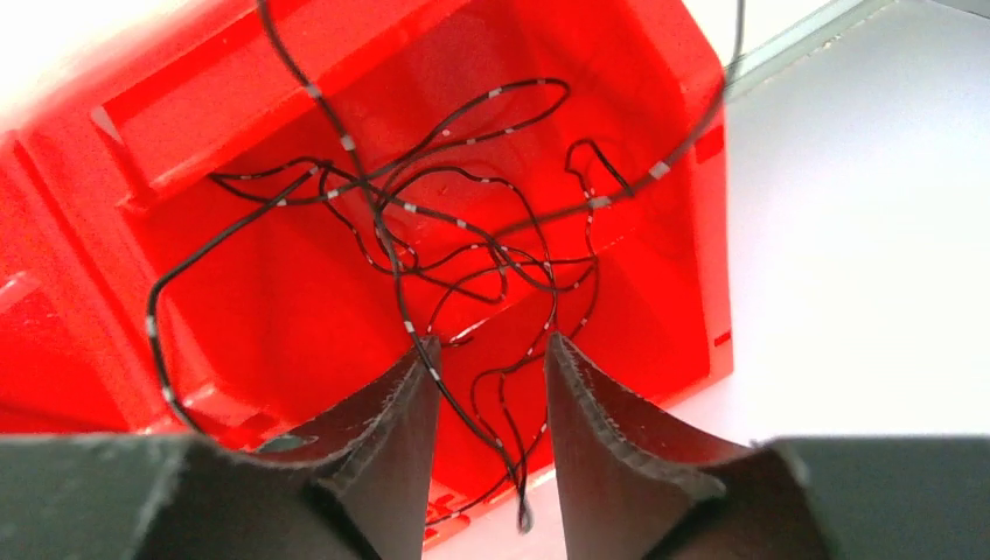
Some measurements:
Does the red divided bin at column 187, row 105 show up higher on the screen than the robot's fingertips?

Yes.

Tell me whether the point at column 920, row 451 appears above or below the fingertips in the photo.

Below.

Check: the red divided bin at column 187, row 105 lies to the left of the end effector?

Yes.

